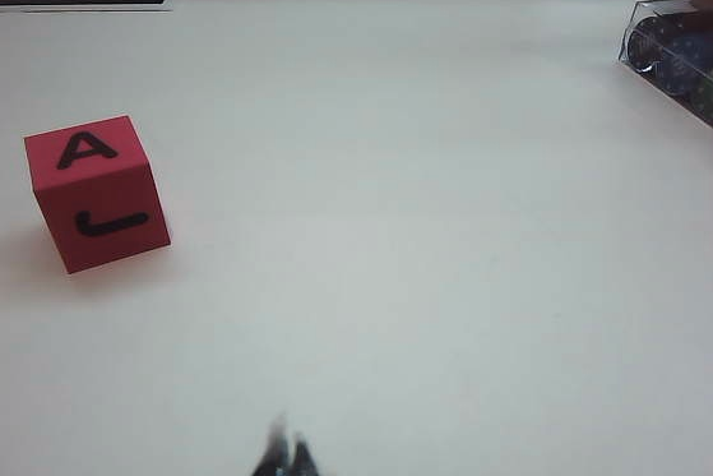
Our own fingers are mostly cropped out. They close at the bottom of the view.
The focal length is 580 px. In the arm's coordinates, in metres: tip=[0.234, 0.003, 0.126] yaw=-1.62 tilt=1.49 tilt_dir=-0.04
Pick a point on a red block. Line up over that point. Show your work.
Red block: at (91, 176)
Going straight down, the gripper lands: below the image
Offset right in the image ≈ -0.109 m
Offset up in the image ≈ 0.165 m
Image right, in the arm's axes = (cos(yaw), sin(yaw)) = (cos(-1.62), sin(-1.62)) = (-0.049, -0.999)
Image up, in the arm's axes = (-sin(yaw), cos(yaw)) = (0.999, -0.049)
Move = offset right × image right + offset up × image up = -0.109 × (-0.049, -0.999) + 0.165 × (0.999, -0.049) = (0.170, 0.101) m
Target = tip + move = (0.234, 0.003) + (0.170, 0.101) = (0.404, 0.104) m
Distance to move = √(0.170² + 0.101²) = 0.198 m
Lined up to begin with (within 0.02 m)? 0.198 ≥ 0.02, so no
